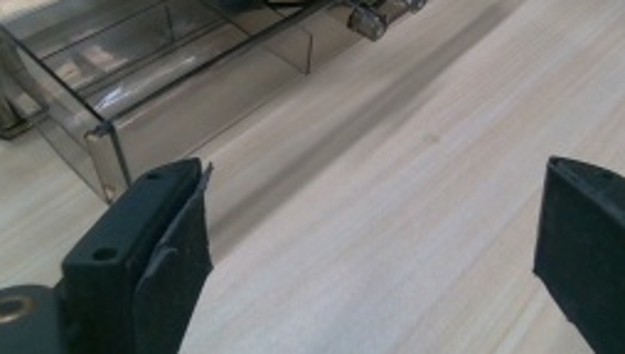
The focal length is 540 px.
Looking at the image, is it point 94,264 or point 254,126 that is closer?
point 94,264

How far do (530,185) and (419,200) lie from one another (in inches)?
1.69

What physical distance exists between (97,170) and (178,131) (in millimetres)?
24

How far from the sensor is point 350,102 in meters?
0.222

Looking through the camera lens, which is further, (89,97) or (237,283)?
(89,97)

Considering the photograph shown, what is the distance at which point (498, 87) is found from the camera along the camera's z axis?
231mm

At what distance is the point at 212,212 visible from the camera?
0.185 meters

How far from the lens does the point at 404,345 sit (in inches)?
6.13

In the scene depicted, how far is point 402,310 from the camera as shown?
0.534 feet

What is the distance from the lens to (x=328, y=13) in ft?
0.560

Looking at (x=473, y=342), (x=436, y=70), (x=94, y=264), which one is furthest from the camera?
(x=436, y=70)

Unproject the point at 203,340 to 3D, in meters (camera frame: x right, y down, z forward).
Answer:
(-0.031, 0.047, 0.156)

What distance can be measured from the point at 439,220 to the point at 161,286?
0.125 m

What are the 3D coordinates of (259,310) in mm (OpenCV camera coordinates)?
(-16, 40, 162)

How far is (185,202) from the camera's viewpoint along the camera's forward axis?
9.1cm

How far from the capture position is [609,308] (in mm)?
77

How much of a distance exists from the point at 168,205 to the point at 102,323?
21mm

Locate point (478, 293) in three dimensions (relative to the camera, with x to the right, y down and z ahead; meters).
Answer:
(0.052, 0.036, 0.167)

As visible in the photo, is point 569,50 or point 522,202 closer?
point 522,202

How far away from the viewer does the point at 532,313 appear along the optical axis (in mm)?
163

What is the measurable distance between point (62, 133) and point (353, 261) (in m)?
0.095

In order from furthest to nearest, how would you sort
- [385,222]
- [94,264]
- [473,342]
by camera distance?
[385,222], [473,342], [94,264]
